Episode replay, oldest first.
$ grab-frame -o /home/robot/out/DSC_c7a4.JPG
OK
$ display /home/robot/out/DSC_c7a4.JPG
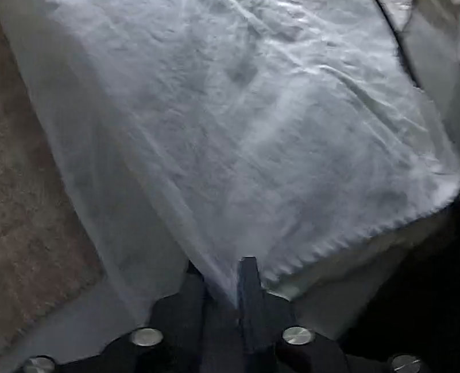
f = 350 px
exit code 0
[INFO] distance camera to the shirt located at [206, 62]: 16.0 cm
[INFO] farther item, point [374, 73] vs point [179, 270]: Point [374, 73]
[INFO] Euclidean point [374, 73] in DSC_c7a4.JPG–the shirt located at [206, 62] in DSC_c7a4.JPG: 9.0 cm
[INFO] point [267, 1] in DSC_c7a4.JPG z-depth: 18.7 cm
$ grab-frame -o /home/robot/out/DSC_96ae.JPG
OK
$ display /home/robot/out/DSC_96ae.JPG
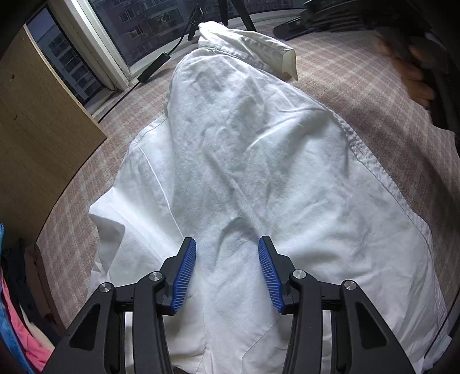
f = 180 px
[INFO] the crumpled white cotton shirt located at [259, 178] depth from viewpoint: 12.8 cm
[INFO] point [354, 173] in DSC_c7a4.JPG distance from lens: 14.3 cm
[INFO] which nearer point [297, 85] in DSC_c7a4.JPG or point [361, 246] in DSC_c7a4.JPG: Point [361, 246] in DSC_c7a4.JPG
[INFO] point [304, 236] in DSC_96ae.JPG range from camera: 10.8 cm
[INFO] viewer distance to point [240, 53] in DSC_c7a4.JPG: 16.6 cm
